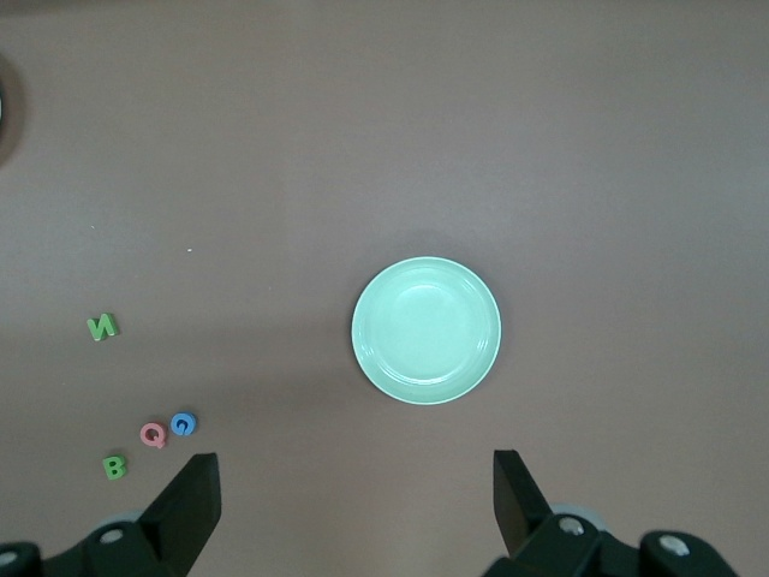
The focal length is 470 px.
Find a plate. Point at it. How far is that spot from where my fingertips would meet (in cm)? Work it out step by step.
Where the fingertips would meet: at (356, 459), depth ≈ 16.4 cm
Plate: at (425, 317), depth ≈ 63.4 cm
Forward = object depth − fingertip depth = 63.4 − 16.4 = 47.0 cm
Right of the fingertips ≈ 6.3 cm
Down from the fingertips ≈ -2.2 cm
Distance = √(forward² + right² + down²) = √(47.0² + 6.3² + (-2.2)²) = 47.5 cm
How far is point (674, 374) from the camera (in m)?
0.65
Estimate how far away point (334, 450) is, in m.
0.65
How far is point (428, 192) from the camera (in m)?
0.62
